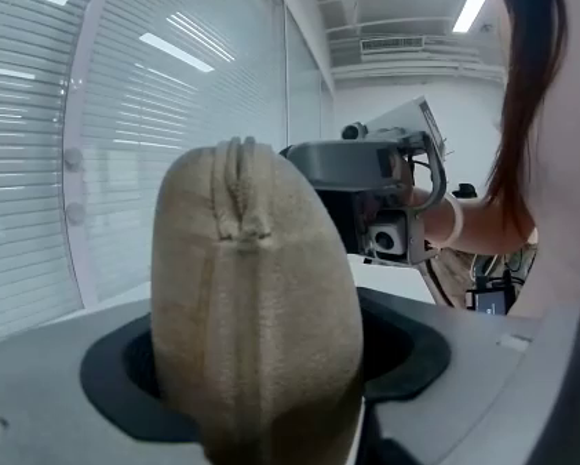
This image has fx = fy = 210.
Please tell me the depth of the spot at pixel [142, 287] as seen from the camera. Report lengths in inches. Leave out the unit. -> 17.4
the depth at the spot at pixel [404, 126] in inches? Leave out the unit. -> 6.1
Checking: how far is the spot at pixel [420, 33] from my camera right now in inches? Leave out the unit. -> 75.0
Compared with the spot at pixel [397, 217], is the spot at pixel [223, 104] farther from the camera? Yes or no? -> Yes.
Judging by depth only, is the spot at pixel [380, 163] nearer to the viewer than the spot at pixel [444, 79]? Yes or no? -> Yes.
